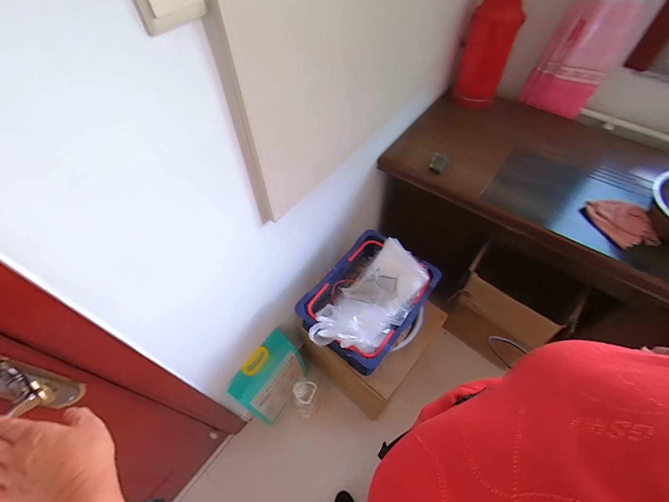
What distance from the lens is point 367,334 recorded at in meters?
0.847

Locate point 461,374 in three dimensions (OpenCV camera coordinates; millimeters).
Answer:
(544, 528, 1397)

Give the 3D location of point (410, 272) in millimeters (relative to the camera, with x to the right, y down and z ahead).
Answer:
(221, 64, 956)

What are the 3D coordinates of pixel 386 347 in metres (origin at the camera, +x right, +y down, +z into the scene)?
(0.134, 0.250, 0.843)

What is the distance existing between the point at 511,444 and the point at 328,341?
61.6 cm

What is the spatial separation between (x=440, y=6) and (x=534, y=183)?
0.617 metres

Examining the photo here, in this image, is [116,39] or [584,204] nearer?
[116,39]

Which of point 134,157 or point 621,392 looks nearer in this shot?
point 621,392

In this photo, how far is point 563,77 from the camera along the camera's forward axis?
1.040 meters

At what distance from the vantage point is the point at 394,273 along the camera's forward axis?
0.964m

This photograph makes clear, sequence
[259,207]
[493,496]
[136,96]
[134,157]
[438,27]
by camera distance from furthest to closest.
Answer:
1. [438,27]
2. [134,157]
3. [136,96]
4. [259,207]
5. [493,496]

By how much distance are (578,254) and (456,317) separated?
519 millimetres

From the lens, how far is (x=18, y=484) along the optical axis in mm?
338

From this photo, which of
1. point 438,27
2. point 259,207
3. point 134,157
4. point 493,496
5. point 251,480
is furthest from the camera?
point 251,480

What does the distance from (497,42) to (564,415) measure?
1165 millimetres

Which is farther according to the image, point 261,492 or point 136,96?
point 261,492

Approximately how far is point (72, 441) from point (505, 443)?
42.4cm

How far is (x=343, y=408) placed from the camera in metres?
1.312

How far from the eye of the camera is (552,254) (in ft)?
3.016

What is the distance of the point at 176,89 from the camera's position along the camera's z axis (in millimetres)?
858

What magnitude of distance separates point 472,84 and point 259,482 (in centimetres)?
168.6

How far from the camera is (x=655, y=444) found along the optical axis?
18.1 cm

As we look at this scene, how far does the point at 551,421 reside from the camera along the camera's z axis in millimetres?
238
